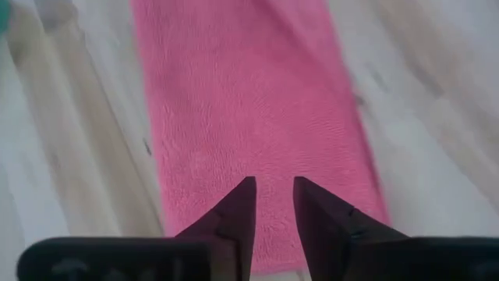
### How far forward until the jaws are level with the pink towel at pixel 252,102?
9.9cm

